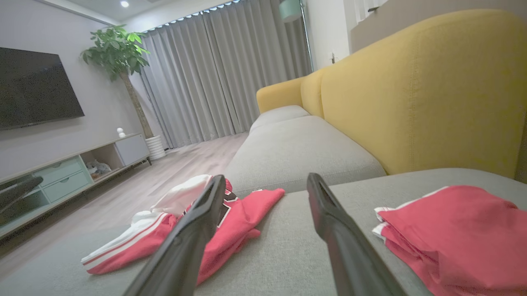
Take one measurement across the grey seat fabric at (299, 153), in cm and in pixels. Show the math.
True size ≈ 49.6 cm
Opposite edges: (227, 167), (356, 143)
Apparent size = sqrt((356 - 227)^2 + (167 - 143)^2) = 131 px
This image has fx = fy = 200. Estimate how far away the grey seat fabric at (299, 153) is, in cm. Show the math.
Distance from the camera = focal length * true size / apparent size = 200 * 49.6 / 131 = 75.7 cm
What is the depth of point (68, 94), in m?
2.159
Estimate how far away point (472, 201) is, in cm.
22.6
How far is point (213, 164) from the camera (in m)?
2.202
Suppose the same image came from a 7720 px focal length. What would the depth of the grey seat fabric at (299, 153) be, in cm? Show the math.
Distance from the camera = focal length * true size / apparent size = 7720 * 49.6 / 131 = 2923.0 cm
